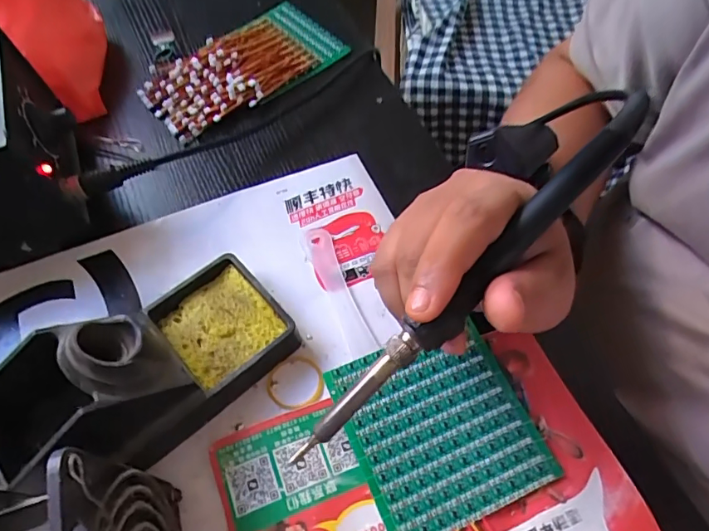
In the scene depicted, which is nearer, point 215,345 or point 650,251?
point 215,345

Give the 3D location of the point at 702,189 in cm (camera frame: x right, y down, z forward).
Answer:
(20.1, -4.4, 28.5)

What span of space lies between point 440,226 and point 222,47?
31.4cm

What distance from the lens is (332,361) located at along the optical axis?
29.5 cm

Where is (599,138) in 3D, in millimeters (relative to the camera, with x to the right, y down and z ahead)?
(100, -52, 202)

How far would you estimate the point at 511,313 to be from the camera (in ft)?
0.583

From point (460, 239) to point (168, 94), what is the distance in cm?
31.3

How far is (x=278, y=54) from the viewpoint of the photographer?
41.9 cm

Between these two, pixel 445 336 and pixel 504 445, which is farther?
pixel 504 445

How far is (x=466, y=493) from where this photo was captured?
0.252 metres

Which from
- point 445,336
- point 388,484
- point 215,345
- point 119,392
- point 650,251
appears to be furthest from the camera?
point 650,251

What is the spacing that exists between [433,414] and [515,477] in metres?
0.051

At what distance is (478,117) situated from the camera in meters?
0.690

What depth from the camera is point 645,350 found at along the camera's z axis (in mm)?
316

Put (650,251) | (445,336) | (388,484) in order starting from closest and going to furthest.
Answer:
(445,336) < (388,484) < (650,251)

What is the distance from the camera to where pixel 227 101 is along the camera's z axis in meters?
0.388

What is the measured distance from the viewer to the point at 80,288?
317 mm

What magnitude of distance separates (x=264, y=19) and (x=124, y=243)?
244mm

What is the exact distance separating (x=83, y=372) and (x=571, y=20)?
31.32 inches

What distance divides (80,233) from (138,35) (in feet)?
0.713

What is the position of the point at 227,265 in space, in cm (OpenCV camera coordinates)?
(-7.9, 0.0, 30.6)

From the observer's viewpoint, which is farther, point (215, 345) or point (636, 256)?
point (636, 256)

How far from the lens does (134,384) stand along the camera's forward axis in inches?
8.95
